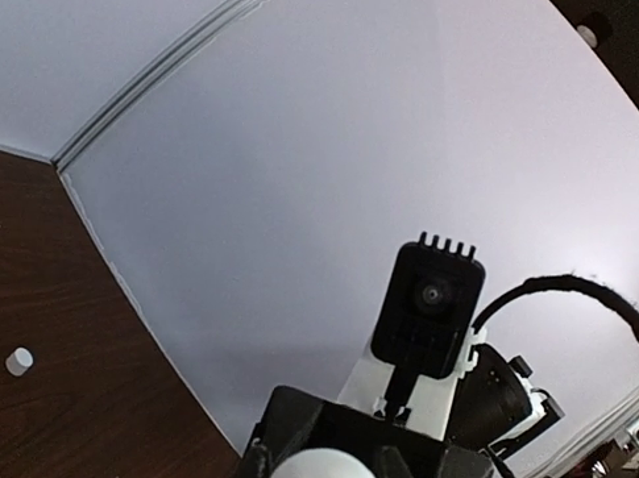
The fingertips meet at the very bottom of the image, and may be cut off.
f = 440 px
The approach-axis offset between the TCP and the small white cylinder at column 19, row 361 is nine inches.
